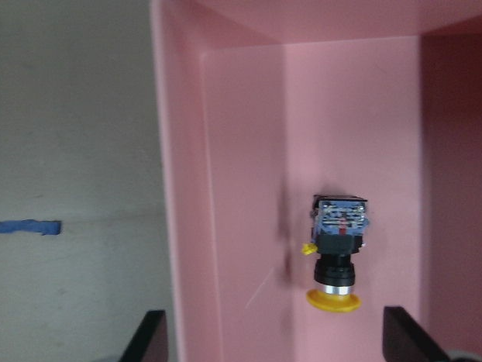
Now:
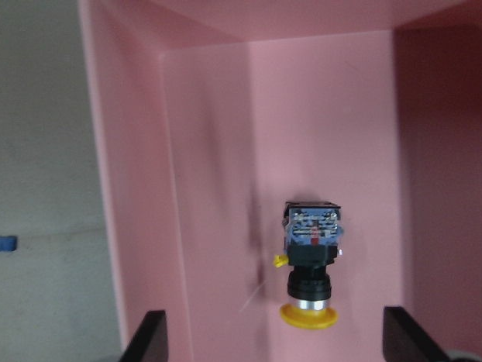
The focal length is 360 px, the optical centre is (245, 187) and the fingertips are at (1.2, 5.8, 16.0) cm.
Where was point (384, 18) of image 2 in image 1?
[412, 25]
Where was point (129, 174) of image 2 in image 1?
[183, 165]
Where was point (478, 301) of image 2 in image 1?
out of view
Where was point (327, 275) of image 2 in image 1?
[351, 263]
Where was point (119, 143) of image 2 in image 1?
[177, 137]
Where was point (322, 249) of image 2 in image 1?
[349, 239]
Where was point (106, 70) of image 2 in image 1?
[170, 71]
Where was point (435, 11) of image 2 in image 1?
[461, 20]
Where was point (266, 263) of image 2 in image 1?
[293, 251]
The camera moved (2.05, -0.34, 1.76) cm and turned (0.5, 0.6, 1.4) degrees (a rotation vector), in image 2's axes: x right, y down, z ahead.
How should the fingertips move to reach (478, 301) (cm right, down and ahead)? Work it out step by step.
Same point in image 1: out of view, so can't triangulate
Estimated depth ≈ 26.3 cm
Right of the camera ≈ 17.2 cm
Down from the camera ≈ 8.4 cm
Offset = (right, down, depth) - fingertips = (17.2, 8.4, 26.3) - (1.2, 5.8, 16.0) = (16.0, 2.6, 10.3) cm
Is that point where the fingertips would close? no
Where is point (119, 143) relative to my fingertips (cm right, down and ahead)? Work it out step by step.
Same point in image 1: (177, 137)
Lens distortion: small
Without the rotation = (177, 137) rotated by (-0.5, -0.6, -1.4) degrees = (172, 142)
Parallax in x = 172 - 119 = 53 px
Pixels from centre = 172 - 245 = -73 px
Depth = (focal length * move right - pixels from centre * move ahead) / parallax = (360 * 2.05 - (-73) * 1.76) / 53 = (738 - (-128.48)) / 53 = 866.48 / 53 = 16.3 cm
Right of the camera = (x - centre x) * depth / focal length = (119 - 245) * 16.3 / 360 = -5.7 cm
Down from the camera = (y - centre y) * depth / focal length = (143 - 187) * 16.3 / 360 = -2.0 cm
Offset = (right, down, depth) - fingertips = (-5.7, -2.0, 16.3) - (1.2, 5.8, 16.0) = (-6.9, -7.8, 0.3) cm
Is that point where the fingertips would close? no
